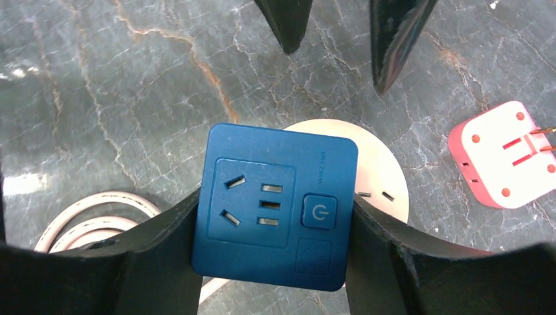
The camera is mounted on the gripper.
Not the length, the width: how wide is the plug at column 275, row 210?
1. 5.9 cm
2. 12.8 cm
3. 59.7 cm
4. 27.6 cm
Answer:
1
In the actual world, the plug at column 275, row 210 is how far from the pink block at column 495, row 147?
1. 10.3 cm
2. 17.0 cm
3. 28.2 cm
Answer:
2
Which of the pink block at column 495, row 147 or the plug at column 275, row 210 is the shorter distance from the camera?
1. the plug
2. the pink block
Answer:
1
